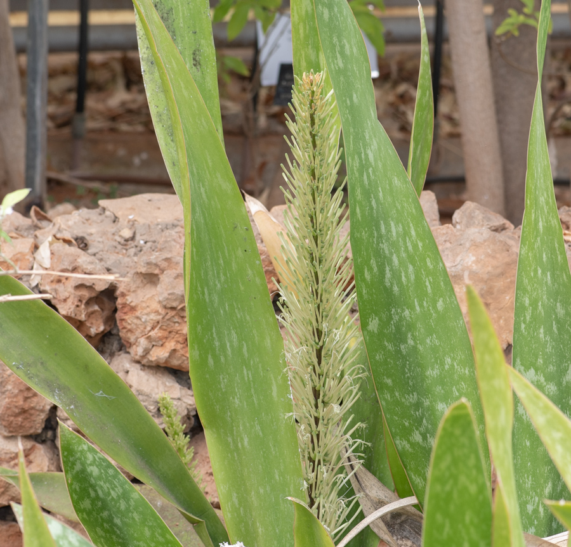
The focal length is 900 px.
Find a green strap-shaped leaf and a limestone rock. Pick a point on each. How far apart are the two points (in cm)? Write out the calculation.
Green strap-shaped leaf: pixel (422, 118), depth ≈ 107.2 cm
Limestone rock: pixel (156, 305), depth ≈ 131.8 cm
Offset in the image plane ≈ 42.1 cm
Depth offset = 131.8 - 107.2 = 24.6 cm
Straight-line distance = √(offset in the image plane² + depth offset²) = √(42.1² + 24.6²) = 48.8 cm
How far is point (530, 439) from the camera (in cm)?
97.4
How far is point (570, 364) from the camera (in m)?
0.983
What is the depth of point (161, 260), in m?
1.317
